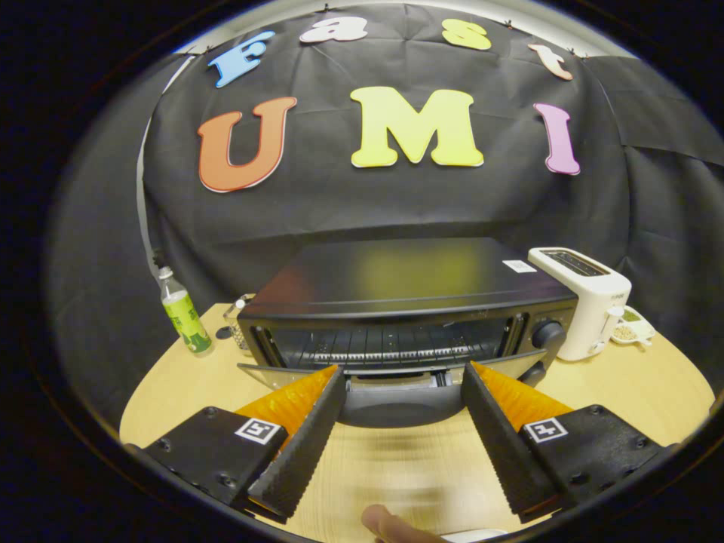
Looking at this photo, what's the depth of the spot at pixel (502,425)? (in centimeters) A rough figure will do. It's 6 centimeters away.
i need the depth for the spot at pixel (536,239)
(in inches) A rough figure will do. The spot at pixel (536,239) sits about 23 inches away.
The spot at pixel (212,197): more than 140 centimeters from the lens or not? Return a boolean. False
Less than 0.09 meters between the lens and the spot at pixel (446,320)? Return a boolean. False
